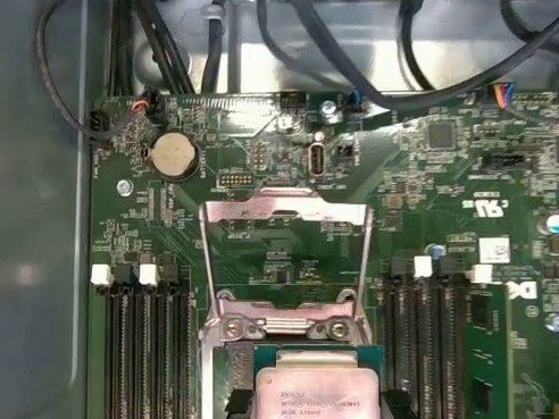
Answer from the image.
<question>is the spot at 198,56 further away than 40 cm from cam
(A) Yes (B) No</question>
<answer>B</answer>
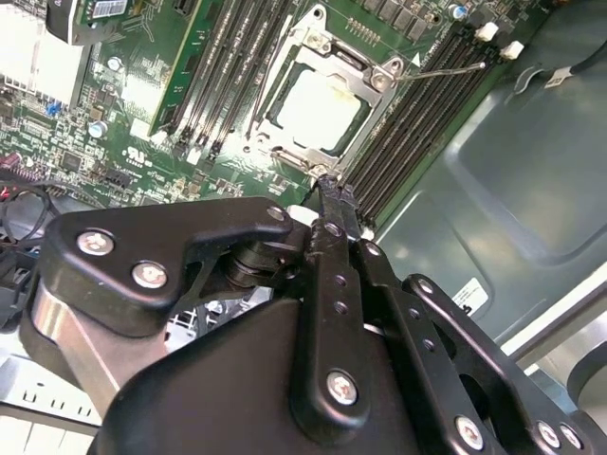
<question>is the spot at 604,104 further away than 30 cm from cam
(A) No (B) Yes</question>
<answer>A</answer>
